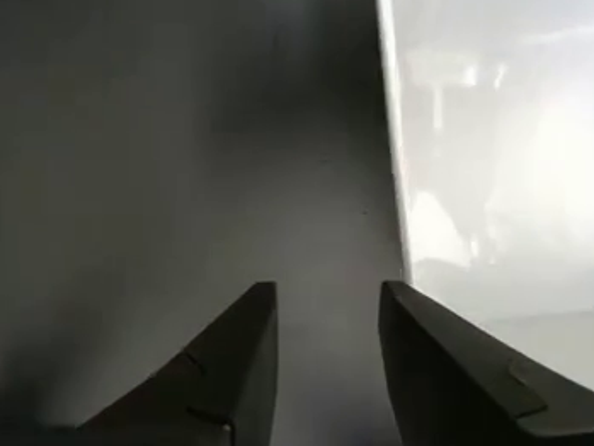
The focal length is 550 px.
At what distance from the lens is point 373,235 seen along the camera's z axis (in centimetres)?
18.9

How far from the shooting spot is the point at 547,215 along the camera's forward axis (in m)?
0.181

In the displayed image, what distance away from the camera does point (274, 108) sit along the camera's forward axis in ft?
0.586

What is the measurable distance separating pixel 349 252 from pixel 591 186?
8.0 cm

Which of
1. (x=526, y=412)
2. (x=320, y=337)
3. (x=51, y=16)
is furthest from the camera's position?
(x=320, y=337)

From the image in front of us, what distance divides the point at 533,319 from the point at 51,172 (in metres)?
0.174

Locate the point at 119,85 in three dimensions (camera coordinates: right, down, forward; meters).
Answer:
(-0.058, -0.045, 0.181)

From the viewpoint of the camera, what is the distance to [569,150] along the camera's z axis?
17.4cm

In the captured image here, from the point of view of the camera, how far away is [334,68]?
173mm

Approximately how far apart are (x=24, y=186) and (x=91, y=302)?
0.158 ft

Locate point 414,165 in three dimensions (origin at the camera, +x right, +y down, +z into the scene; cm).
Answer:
(3.8, -1.8, 18.0)

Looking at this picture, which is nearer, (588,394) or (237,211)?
(588,394)

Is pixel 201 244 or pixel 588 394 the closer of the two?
pixel 588 394

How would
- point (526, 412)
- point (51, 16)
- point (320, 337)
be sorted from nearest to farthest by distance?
point (526, 412) < point (51, 16) < point (320, 337)

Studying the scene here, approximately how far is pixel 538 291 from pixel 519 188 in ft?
0.123

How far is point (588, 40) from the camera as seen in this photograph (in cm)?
16.4

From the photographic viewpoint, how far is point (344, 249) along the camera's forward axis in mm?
191

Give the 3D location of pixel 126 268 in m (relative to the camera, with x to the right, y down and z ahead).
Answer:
(-0.062, 0.016, 0.201)

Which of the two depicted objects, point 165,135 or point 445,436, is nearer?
point 445,436

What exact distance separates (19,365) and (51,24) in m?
0.131

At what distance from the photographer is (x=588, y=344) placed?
192mm

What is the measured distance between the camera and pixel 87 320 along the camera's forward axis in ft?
0.686
